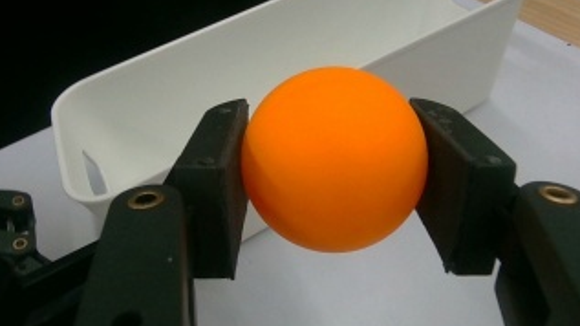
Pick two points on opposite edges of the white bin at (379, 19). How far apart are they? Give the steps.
Real span ~ 26.7 cm
Edge pixels: (55, 136), (521, 2)
Apparent span = sqrt((521 - 55)**2 + (136 - 2)**2) = 485 px
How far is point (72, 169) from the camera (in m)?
0.19
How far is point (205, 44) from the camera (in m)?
0.25
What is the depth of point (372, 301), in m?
0.22
